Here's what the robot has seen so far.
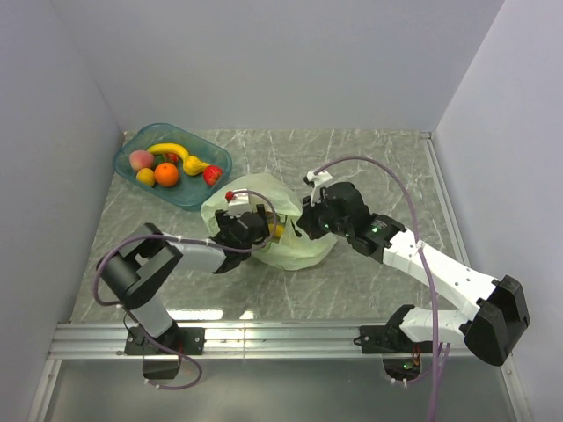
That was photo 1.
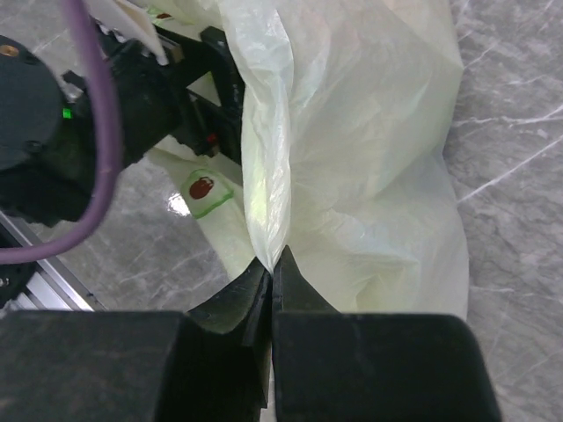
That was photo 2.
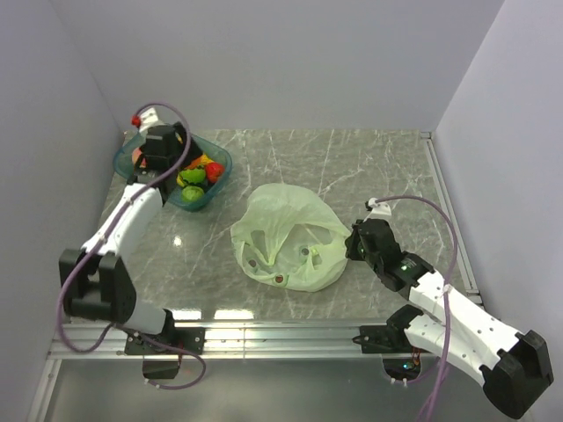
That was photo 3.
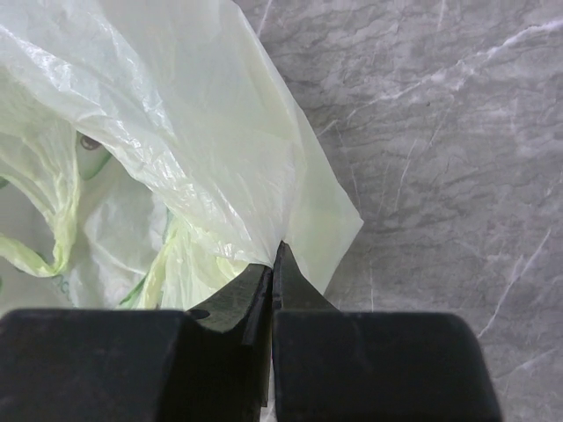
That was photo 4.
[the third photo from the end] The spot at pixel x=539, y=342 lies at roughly 27 centimetres from the camera.
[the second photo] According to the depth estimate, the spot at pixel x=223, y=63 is 19 centimetres from the camera.
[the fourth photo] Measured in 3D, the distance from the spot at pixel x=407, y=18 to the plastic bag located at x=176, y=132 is 18 centimetres.
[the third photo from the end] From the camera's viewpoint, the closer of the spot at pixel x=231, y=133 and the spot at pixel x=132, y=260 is the spot at pixel x=231, y=133.
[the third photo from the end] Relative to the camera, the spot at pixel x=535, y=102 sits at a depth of 29 centimetres.
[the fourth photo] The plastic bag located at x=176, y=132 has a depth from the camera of 16 centimetres.
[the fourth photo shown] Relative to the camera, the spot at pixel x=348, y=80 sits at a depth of 24 centimetres.
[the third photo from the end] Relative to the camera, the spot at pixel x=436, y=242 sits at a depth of 26 centimetres.
